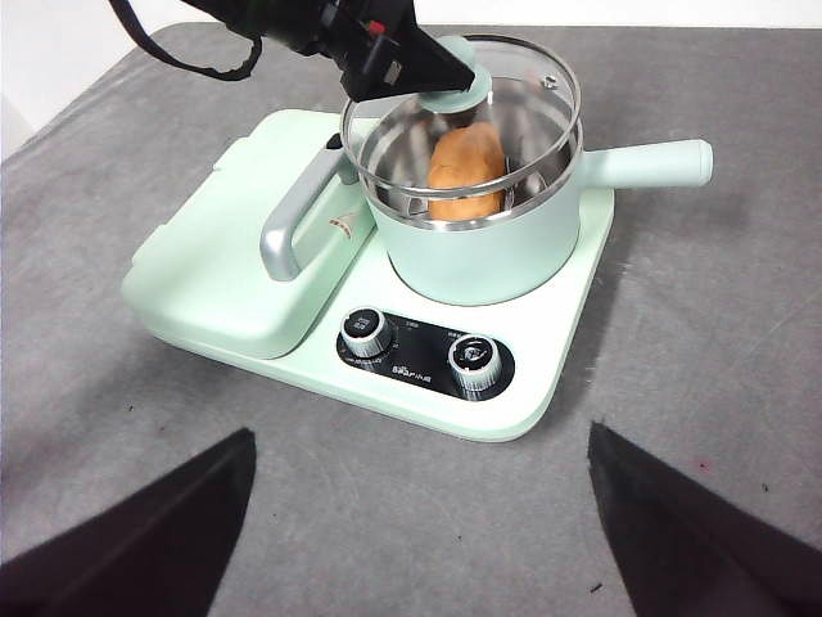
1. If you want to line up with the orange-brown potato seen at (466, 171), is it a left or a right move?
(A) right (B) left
A
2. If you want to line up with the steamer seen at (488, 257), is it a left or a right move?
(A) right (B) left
A
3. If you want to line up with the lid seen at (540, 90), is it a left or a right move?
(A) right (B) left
A
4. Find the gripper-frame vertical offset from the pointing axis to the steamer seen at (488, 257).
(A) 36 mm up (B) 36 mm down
B
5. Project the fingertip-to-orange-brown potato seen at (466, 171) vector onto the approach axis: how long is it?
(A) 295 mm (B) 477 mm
A
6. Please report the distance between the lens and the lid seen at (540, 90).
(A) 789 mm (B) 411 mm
B
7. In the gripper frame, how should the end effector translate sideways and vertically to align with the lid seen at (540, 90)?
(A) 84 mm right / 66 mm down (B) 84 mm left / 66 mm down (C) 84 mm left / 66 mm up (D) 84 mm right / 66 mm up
D
